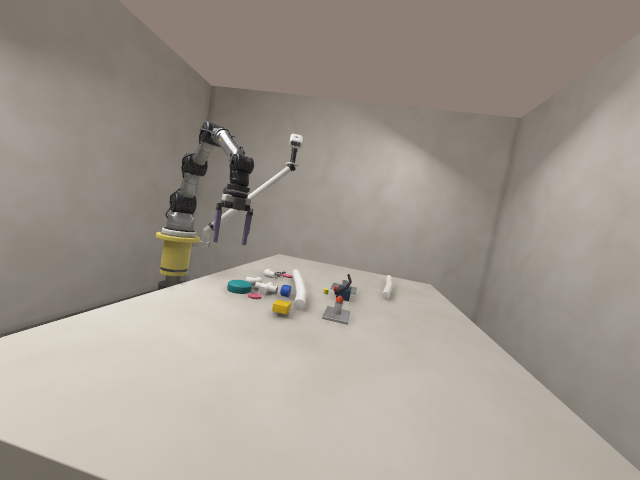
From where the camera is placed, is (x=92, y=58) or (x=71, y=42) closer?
(x=71, y=42)

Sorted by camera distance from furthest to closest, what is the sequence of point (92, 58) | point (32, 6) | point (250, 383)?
point (92, 58) → point (32, 6) → point (250, 383)

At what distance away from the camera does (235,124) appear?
10.713 feet

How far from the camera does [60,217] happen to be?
76.51 inches

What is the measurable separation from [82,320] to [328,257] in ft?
8.453

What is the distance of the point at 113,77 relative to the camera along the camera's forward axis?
2.127m

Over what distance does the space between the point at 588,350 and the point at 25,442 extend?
7.188 feet

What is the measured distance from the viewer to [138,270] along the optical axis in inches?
107.05

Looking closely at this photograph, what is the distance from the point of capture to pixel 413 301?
1.436m

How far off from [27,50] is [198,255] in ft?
7.344

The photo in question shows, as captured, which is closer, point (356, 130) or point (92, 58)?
point (92, 58)

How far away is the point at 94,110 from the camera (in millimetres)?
2035

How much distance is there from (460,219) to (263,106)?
253.0 centimetres

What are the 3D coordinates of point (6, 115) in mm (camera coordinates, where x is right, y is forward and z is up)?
(-1785, 1570, 709)

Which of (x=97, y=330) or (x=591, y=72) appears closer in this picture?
(x=97, y=330)

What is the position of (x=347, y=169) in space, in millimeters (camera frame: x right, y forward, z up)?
(306, 3069, 784)

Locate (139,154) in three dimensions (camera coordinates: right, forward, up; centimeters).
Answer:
(-162.5, 248.4, 77.0)

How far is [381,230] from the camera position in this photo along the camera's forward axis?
303.6 centimetres

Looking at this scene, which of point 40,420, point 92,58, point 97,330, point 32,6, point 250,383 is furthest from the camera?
point 92,58

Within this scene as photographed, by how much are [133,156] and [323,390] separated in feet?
8.866

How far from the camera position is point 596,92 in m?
1.800

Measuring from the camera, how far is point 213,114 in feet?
10.847

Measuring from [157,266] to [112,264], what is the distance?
55.3 centimetres
